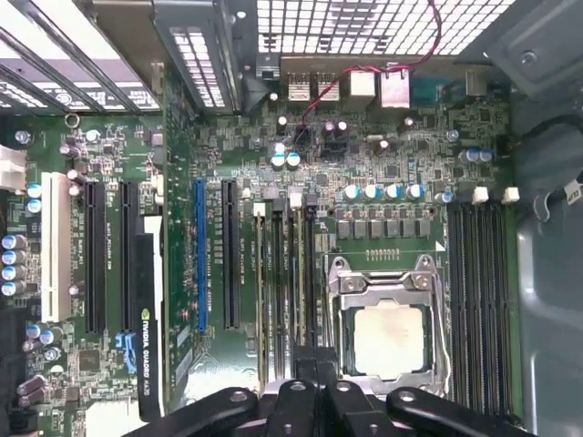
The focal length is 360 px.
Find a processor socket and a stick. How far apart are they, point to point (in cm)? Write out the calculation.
Processor socket: at (391, 340), depth ≈ 22.1 cm
Stick: at (298, 283), depth ≈ 22.4 cm
Gap in the image plane ≈ 6.7 cm
Depth gap = 22.4 - 22.1 = 0.3 cm
Distance = √(gap in the image plane² + depth gap²) = √(6.7² + 0.3²) = 6.7 cm
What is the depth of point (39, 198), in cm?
21.2
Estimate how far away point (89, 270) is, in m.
0.214
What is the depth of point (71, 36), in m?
0.140
